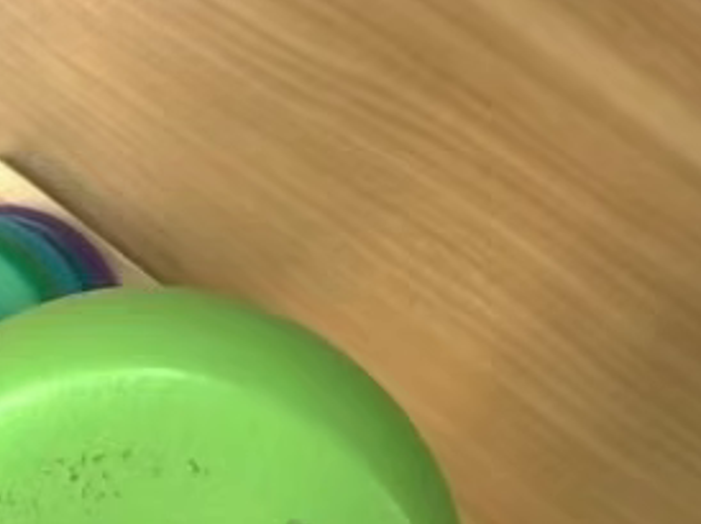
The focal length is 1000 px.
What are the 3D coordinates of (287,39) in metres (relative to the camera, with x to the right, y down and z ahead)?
(-0.021, -0.073, 0.331)

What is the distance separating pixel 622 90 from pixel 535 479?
0.428 ft

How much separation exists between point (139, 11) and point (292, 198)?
80 mm

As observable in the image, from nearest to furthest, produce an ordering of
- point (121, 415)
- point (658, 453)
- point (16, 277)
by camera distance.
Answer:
point (121, 415) < point (16, 277) < point (658, 453)

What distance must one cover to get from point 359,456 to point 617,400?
0.285 metres

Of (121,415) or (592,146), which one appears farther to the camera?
(592,146)

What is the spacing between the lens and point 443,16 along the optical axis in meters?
0.339

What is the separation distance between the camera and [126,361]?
0.072 meters

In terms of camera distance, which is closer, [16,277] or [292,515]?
[292,515]

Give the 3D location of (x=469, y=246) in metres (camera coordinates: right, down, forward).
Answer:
(0.037, -0.005, 0.339)

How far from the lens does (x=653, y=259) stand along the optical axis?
1.146 ft

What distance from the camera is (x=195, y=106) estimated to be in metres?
0.325

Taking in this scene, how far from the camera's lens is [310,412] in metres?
0.075

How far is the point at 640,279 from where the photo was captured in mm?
348

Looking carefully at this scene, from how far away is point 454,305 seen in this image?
0.338 m

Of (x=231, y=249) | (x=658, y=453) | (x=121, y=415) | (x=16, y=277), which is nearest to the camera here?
(x=121, y=415)

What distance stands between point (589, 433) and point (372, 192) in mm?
106

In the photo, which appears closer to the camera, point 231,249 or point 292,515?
point 292,515

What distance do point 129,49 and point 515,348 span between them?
160 mm

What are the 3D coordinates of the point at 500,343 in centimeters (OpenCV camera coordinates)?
(4.7, 2.7, 34.0)

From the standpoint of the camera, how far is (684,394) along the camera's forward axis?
350 mm

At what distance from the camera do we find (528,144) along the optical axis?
0.343 m

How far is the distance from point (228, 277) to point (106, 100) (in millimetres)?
71
